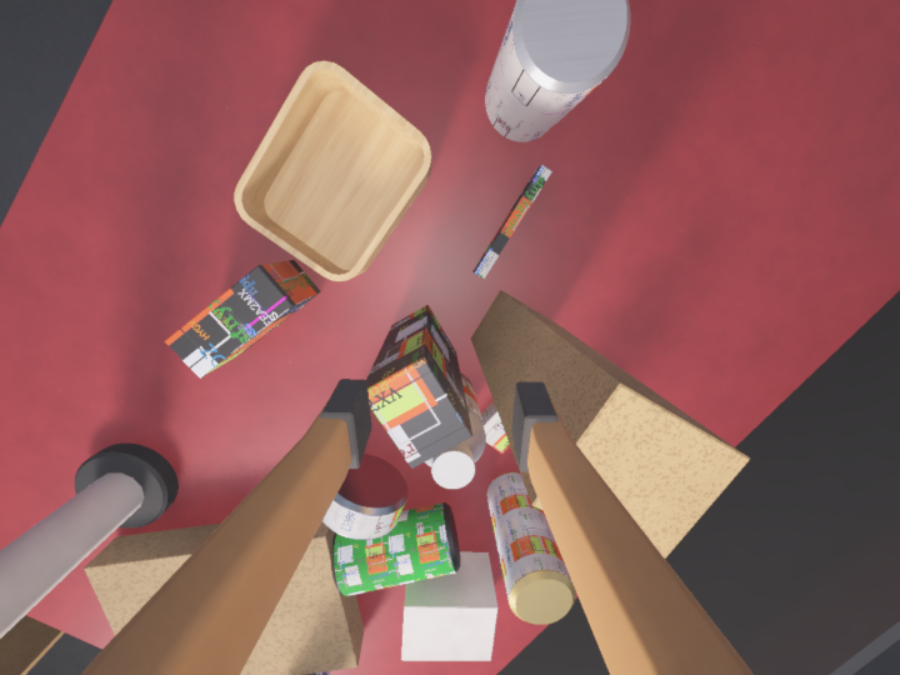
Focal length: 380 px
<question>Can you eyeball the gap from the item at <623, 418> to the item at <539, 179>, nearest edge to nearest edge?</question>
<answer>23 mm</answer>
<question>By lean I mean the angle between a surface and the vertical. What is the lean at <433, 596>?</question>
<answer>0 degrees</answer>
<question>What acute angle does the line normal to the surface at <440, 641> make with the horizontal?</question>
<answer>90 degrees</answer>
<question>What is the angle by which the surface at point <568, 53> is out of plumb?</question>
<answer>90 degrees</answer>
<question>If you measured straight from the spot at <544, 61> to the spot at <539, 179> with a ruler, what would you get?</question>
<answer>115 mm</answer>
